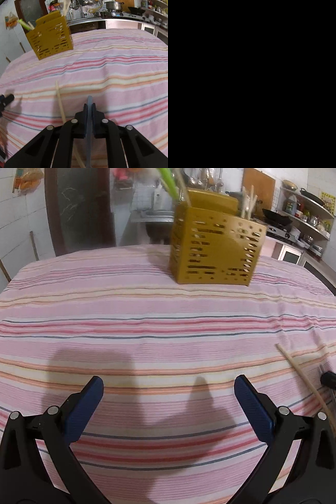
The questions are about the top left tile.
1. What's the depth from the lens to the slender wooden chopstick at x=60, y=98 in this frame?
15.2 cm
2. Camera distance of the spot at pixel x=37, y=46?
23.7 cm
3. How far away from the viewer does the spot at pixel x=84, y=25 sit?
81.3 cm
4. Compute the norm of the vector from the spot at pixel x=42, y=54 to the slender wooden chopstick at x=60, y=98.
21.7 cm
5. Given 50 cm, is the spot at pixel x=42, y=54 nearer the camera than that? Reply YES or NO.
YES
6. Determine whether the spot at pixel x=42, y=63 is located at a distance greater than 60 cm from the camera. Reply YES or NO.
NO
